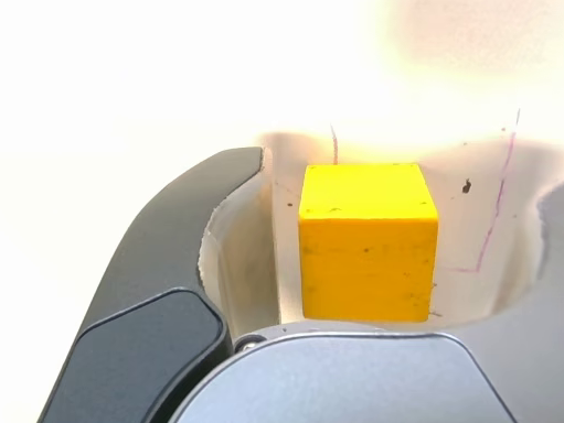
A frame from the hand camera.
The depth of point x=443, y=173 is 141 mm.
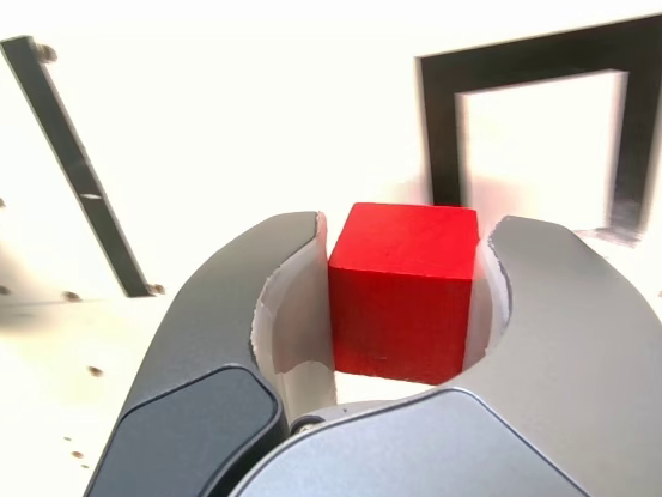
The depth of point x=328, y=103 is 211 mm.
